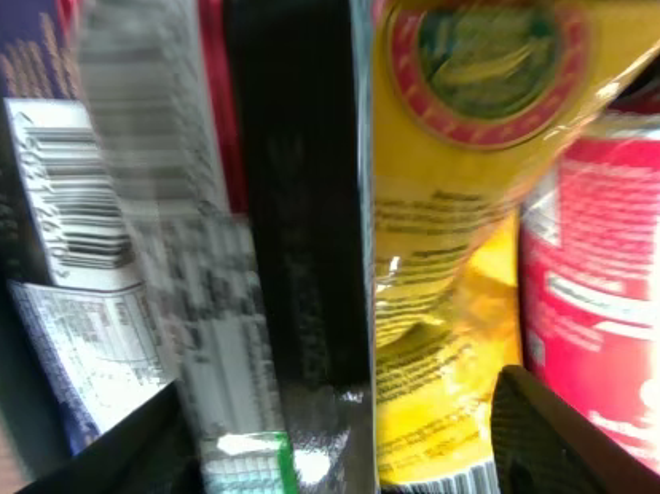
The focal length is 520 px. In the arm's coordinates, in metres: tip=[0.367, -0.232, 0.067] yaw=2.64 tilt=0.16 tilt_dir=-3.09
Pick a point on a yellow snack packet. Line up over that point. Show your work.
Yellow snack packet: at (504, 61)
Going straight down, the gripper lands at: (348, 391)
Gap right in the picture ≈ 0.021 m
Gap up in the picture ≈ 0.059 m
Picture right, in the arm's axes = (cos(yaw), sin(yaw)) = (cos(2.64), sin(2.64)) = (-0.877, 0.481)
Picture up, in the arm's axes = (-sin(yaw), cos(yaw)) = (-0.481, -0.877)
Move = gap right · picture right + gap up · picture up = 0.021 · (-0.877, 0.481) + 0.059 · (-0.481, -0.877) = (-0.047, -0.042) m
Goal = tip + move = (0.367, -0.232) + (-0.047, -0.042) = (0.320, -0.274) m
Length of the move = √((-0.047)² + (-0.042)²) = 0.063 m
Lined up to begin with (within 0.02 m)? 0.063 ≥ 0.02, so no
